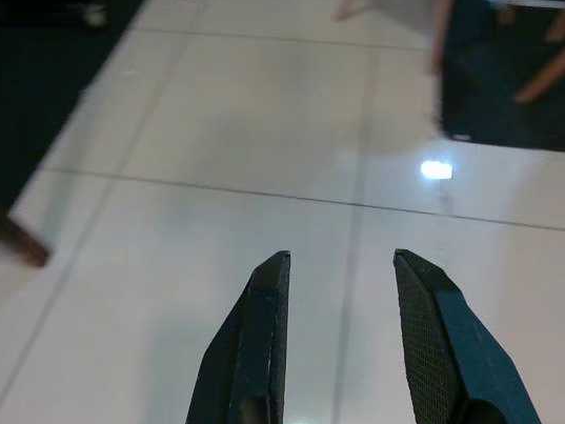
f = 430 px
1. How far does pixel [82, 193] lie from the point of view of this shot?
91.6 cm
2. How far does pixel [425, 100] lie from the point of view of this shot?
99.1 cm
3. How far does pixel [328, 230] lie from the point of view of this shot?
82.8 cm
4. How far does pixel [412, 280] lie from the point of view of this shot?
9.2 cm
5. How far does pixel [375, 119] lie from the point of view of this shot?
97.0 cm
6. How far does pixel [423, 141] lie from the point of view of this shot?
92.6 cm
